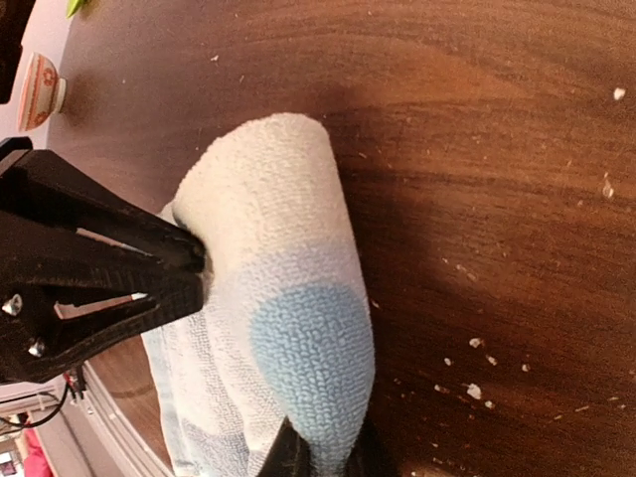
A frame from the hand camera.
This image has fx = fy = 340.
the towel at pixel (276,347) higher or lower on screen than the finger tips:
higher
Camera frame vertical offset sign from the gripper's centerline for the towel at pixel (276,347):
up
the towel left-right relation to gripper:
left
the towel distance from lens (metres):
0.07
